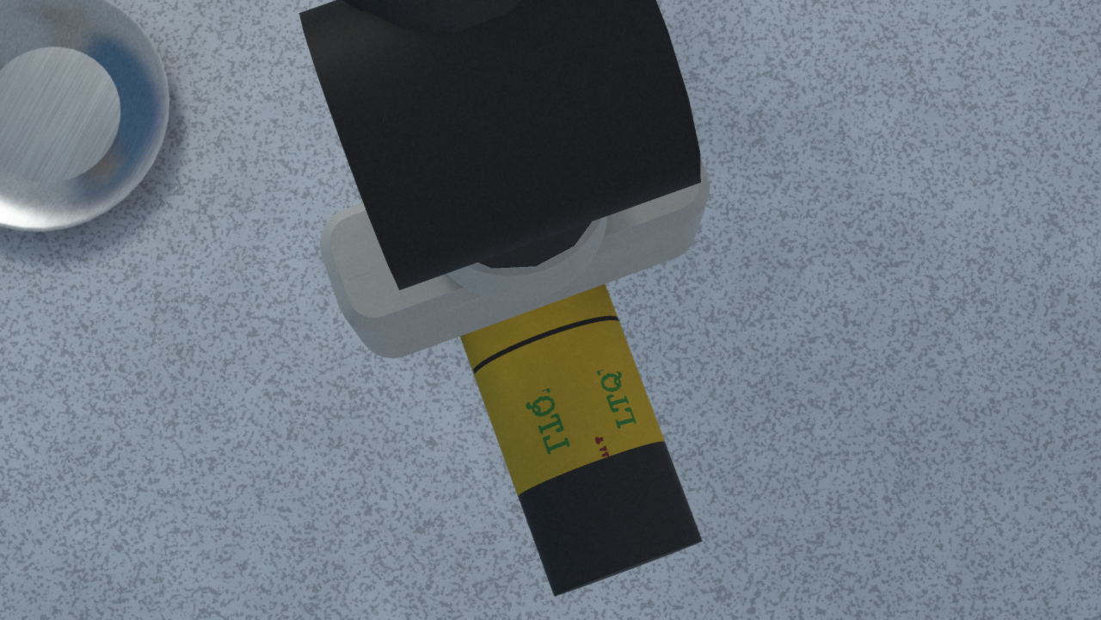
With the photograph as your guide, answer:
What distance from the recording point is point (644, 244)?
1.786ft

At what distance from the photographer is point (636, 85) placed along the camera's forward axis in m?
0.384

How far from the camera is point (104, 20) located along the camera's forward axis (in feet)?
3.325

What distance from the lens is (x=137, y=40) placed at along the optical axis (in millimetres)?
1009

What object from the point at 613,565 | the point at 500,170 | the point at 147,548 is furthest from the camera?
the point at 147,548

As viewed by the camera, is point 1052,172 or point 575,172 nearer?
point 575,172

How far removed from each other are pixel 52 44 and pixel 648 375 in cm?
41.8

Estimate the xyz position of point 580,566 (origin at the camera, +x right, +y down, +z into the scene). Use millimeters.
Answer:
(11, 93, 606)

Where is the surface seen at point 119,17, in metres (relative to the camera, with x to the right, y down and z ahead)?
(-0.262, -0.177, 1.011)

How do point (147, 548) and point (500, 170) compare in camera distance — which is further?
point (147, 548)

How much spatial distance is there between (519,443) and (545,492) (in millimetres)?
21

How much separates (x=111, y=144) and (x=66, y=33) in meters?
0.075

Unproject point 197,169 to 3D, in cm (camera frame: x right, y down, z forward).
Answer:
(-21.5, -8.6, 101.4)

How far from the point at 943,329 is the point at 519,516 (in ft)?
0.904

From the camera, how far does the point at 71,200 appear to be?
3.278 ft

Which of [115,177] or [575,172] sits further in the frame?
[115,177]

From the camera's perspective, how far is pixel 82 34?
101.9 centimetres

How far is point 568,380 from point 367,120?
248 mm

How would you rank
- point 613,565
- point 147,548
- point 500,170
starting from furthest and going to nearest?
point 147,548, point 613,565, point 500,170

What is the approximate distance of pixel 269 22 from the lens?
3.373ft

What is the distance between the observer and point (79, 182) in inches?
39.63

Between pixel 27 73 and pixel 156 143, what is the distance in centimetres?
9.8

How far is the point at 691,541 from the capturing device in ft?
2.015
